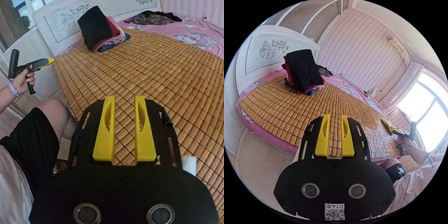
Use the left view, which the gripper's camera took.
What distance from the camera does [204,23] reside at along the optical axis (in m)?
0.55

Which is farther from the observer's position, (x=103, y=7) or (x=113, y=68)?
(x=103, y=7)

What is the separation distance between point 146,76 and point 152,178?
15.75 inches

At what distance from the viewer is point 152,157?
0.195 ft

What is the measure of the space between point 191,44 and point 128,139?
688mm

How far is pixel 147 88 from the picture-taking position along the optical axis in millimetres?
352

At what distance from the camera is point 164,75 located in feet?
1.19

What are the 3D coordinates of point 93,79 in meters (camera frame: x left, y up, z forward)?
(0.087, 0.148, 0.455)

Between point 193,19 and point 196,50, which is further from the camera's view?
point 193,19

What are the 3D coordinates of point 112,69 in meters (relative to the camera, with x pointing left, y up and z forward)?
(0.000, 0.201, 0.456)

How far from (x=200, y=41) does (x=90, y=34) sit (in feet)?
2.57

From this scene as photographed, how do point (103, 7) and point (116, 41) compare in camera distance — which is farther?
point (103, 7)

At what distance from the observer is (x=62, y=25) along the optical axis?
0.67 m

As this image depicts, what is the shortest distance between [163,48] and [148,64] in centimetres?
17.8

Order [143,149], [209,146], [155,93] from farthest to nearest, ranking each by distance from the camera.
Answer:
1. [155,93]
2. [209,146]
3. [143,149]

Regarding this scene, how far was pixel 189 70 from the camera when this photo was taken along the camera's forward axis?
337 mm

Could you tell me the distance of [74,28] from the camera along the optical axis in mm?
740

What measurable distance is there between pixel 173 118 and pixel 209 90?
0.655ft

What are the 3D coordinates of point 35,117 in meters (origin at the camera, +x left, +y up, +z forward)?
(0.288, -0.032, 0.335)

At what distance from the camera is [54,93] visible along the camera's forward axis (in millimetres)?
1234

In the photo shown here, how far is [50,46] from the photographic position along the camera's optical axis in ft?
2.45

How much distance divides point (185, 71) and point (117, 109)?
33.2cm

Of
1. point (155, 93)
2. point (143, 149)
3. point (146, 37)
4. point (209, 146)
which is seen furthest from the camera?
point (146, 37)
